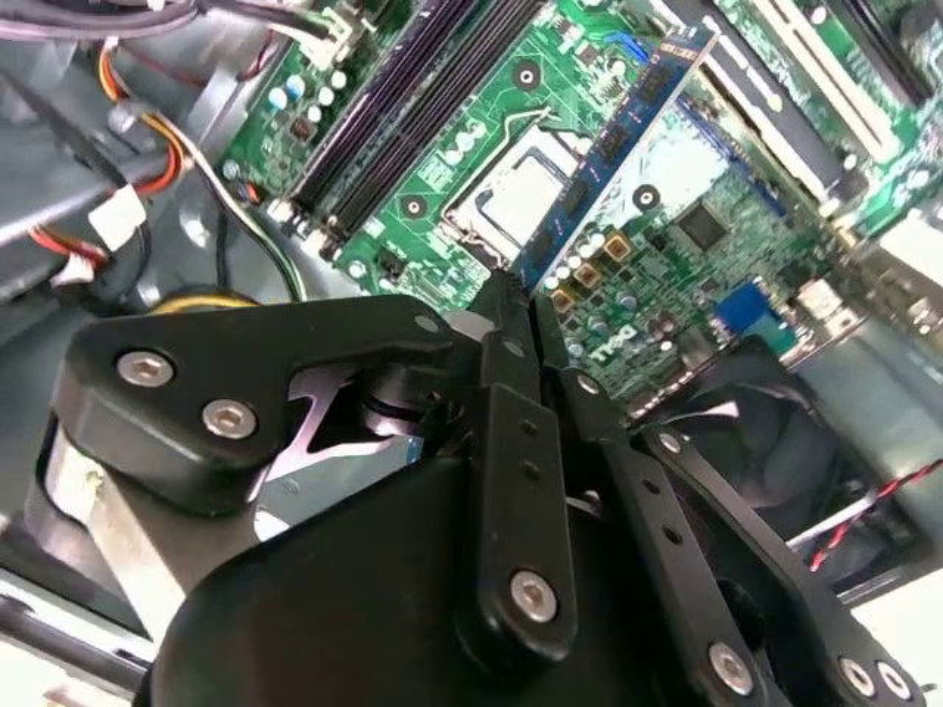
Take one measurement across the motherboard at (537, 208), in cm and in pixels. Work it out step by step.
Physical size ~ 28.9 cm
Endpoints: (265, 208), (914, 208)
Size in the image = 914 - 265 = 649 px
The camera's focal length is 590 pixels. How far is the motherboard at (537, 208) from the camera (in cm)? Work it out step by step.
Distance = focal length * physical size / size in the image = 590 * 28.9 / 649 = 26.3 cm
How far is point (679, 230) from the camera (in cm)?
26.9
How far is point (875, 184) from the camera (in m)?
0.25
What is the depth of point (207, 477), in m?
0.07
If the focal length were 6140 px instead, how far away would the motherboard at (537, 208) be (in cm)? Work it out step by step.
Distance = focal length * physical size / size in the image = 6140 * 28.9 / 649 = 273.4 cm
